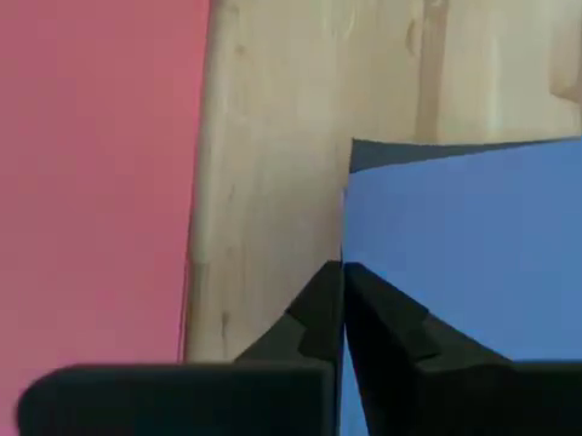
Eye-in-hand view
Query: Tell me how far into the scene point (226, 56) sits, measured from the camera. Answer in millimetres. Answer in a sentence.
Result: The camera is separated from point (226, 56) by 158 millimetres.
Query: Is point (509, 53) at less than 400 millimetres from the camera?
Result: yes
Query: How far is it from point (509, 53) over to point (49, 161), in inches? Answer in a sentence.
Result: The actual distance between point (509, 53) and point (49, 161) is close to 8.9 inches.
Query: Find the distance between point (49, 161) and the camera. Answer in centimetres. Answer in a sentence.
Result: In this image, the depth of point (49, 161) is roughly 13.6 centimetres.
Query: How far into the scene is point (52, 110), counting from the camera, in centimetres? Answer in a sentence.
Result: The z-distance from the camera to point (52, 110) is 13.7 centimetres.
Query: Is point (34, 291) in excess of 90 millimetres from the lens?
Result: yes
